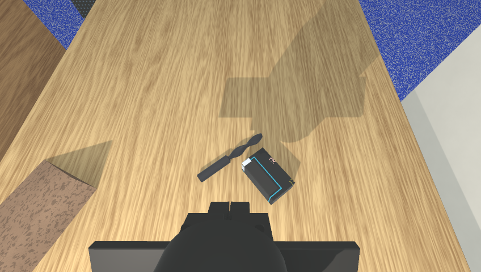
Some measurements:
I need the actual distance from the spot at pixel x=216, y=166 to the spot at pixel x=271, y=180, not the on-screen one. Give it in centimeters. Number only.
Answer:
6.4
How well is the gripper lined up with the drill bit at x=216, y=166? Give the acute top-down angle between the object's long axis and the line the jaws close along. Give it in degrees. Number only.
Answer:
37
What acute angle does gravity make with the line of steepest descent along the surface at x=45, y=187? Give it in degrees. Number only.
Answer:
64
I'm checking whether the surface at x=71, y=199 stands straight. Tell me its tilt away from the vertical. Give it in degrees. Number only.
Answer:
0
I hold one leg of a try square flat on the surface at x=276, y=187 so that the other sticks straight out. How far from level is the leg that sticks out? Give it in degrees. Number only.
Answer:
90
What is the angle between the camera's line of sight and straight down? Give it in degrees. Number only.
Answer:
29
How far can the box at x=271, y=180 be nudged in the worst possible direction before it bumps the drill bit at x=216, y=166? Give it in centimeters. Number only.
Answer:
1.3
